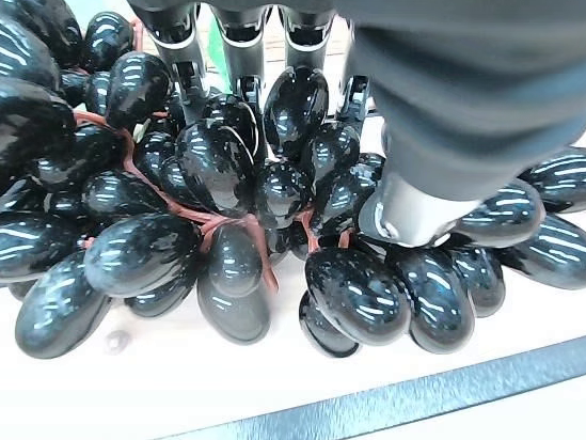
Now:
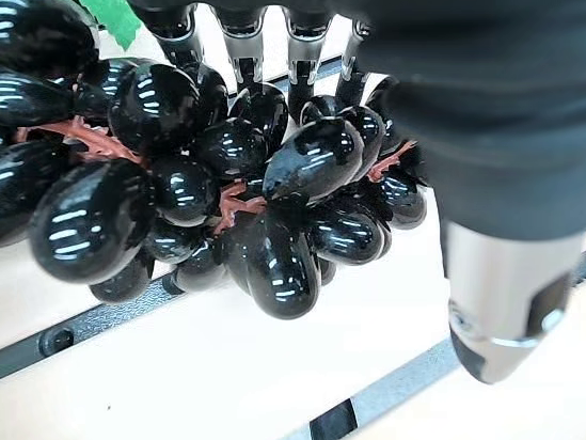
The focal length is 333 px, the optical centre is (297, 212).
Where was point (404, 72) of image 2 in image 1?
on the gripper
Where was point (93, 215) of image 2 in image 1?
moved
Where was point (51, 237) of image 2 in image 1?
moved
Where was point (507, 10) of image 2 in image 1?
on the gripper
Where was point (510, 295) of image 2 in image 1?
moved
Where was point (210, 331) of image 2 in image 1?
out of view
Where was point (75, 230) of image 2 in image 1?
moved
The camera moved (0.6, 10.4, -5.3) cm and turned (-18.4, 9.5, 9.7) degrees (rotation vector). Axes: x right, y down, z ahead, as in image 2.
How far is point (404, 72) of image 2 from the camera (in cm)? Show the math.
Same point in image 1: it moves with the camera, so can't triangulate
Estimated depth ~ 5.7 cm
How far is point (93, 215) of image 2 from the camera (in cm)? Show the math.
Same point in image 1: it moved, so can't triangulate
Estimated depth ~ 8.9 cm
